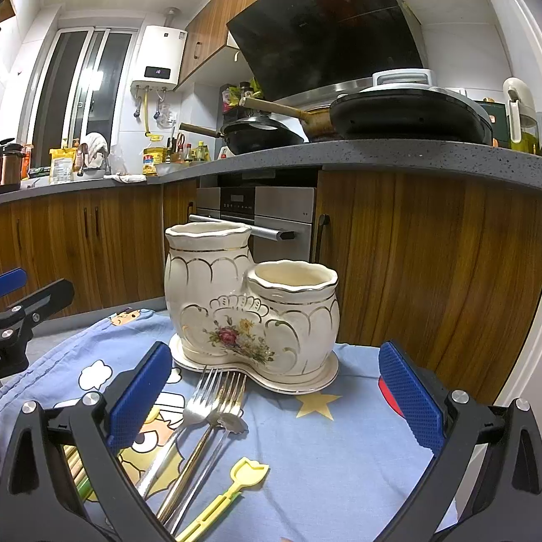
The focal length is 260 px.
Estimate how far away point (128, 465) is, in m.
0.13
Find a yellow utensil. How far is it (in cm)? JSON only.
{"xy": [247, 473], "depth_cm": 14.6}
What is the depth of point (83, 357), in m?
0.24
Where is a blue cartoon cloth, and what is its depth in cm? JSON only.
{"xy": [344, 460], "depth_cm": 15.8}
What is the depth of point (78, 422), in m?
0.05
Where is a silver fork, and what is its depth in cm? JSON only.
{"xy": [201, 403], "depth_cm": 21.1}
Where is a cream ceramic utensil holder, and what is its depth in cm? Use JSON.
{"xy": [268, 320], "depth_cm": 20.3}
